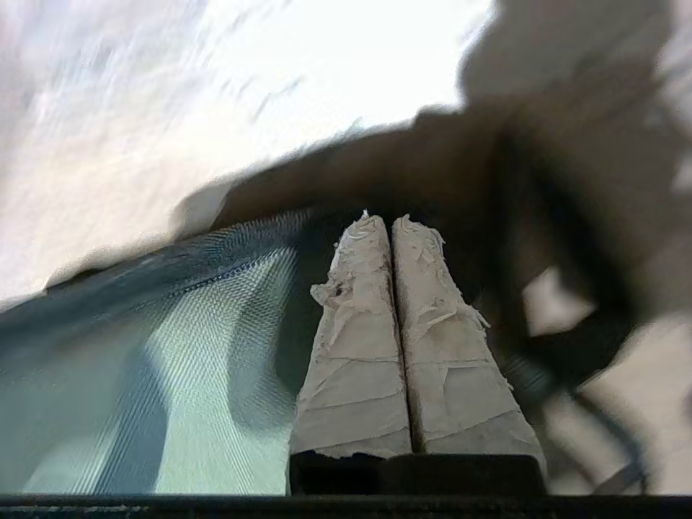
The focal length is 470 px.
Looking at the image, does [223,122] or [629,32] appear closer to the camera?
[629,32]

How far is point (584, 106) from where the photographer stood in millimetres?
223

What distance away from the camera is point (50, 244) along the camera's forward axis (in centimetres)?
34.2

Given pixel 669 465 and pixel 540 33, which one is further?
pixel 669 465

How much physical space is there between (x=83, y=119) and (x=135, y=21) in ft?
0.238

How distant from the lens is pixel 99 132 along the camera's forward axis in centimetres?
29.3

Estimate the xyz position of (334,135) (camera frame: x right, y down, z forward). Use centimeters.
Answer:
(-0.6, -6.8, 25.6)

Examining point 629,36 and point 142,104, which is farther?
point 142,104

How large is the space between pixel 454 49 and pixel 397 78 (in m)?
0.030

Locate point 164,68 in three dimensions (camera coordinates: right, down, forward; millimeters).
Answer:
(-103, -109, 265)

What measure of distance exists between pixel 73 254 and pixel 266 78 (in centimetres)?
20.2

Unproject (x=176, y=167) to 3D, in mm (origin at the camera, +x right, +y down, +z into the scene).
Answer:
(-106, -57, 290)

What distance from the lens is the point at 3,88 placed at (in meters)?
0.295

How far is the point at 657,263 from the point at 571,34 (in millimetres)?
128

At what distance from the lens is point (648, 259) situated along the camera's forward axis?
0.248m

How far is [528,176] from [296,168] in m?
0.127

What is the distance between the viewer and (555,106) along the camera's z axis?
0.226 m

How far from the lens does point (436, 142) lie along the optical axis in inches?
9.66

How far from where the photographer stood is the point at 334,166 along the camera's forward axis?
0.264 meters

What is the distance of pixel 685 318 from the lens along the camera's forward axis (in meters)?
0.257

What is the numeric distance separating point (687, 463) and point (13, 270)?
0.505 metres
